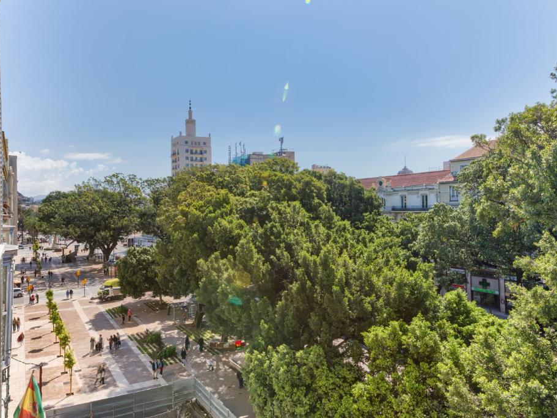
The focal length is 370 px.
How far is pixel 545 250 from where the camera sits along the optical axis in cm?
1191

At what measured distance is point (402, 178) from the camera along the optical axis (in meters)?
48.7

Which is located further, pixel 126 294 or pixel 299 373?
pixel 126 294

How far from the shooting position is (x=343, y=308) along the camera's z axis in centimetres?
1274

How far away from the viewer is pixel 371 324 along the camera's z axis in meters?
13.0

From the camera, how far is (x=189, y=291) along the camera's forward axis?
969 inches

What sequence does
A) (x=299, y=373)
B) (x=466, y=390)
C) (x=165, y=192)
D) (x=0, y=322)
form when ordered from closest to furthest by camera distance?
(x=0, y=322) < (x=466, y=390) < (x=299, y=373) < (x=165, y=192)

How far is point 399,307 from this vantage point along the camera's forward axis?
44.3 ft

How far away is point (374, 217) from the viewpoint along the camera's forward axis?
28072mm

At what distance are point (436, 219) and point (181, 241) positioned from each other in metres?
18.7

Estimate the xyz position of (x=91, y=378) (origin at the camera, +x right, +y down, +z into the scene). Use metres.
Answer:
(-9.69, 8.77, 19.04)

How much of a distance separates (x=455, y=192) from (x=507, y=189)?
2659 cm

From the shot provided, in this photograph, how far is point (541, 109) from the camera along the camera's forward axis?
14096mm

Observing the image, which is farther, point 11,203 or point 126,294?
point 126,294

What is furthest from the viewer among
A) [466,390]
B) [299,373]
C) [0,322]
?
[299,373]

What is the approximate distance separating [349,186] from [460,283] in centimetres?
1246

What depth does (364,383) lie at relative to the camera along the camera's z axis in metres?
11.9

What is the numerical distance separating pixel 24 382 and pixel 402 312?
18591 mm

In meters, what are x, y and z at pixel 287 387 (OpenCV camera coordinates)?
(0.28, 5.72, 11.85)

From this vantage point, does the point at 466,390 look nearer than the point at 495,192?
Yes

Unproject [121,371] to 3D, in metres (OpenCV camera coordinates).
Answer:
(-8.47, 8.79, 19.90)

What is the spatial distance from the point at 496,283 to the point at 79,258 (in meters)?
57.2

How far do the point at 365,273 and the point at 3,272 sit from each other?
37.0ft
